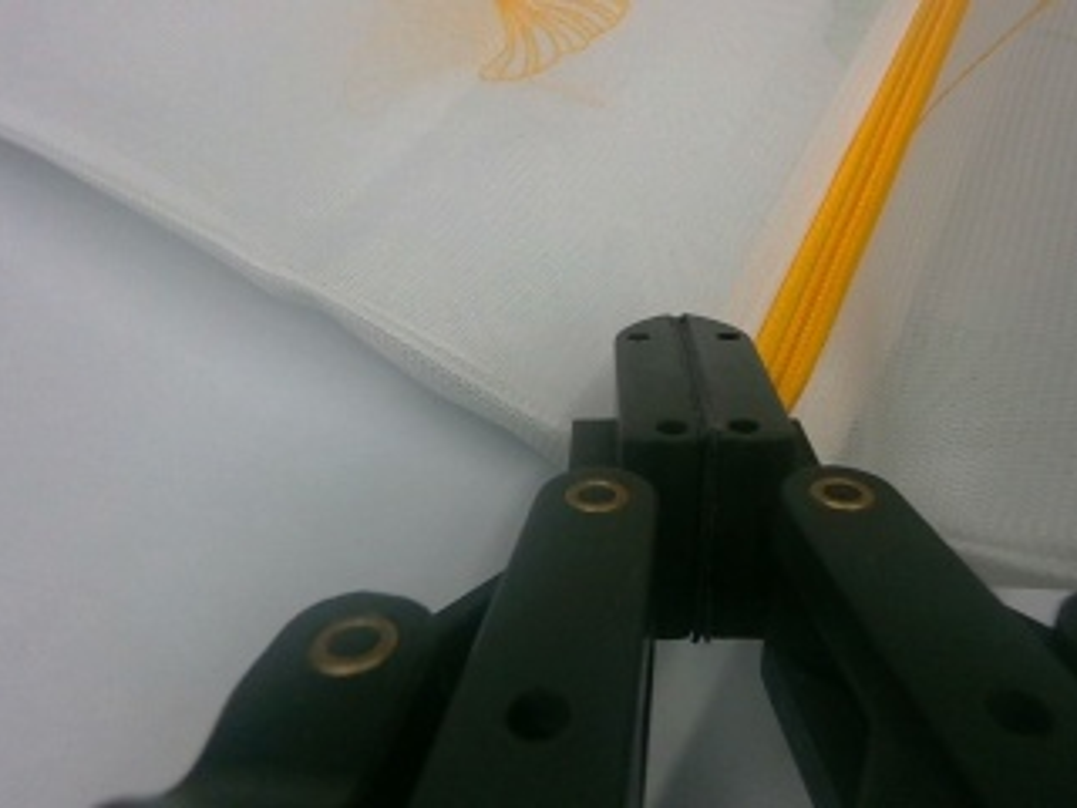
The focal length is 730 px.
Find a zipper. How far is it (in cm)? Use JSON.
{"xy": [859, 186], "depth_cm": 13.4}
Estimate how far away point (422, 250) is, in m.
0.132
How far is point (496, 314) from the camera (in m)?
0.117
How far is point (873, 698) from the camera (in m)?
0.055
